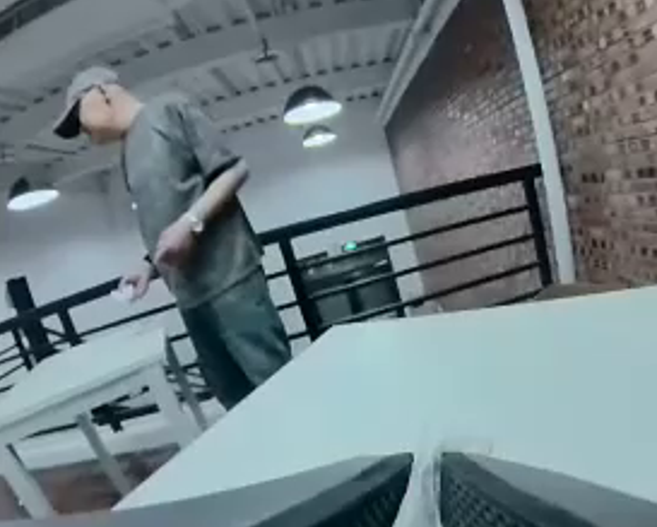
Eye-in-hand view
(1) Do you think the surface at (222, 203) or the surface at (484, 34) is closer to the camera? Return JSON.
Solution: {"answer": "surface at (222, 203)"}
(2) which is deeper the surface at (586, 51) or the surface at (145, 354)
Return JSON.
Solution: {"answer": "surface at (586, 51)"}
(3) I'd like the distance from the camera to the surface at (196, 268). In inches, please. Return JSON.
Solution: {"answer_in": 44.2}
(4) Tell me how far into the scene the surface at (631, 97) sits, measured from the camera. In inches, please. Return JSON.
Solution: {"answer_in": 38.7}
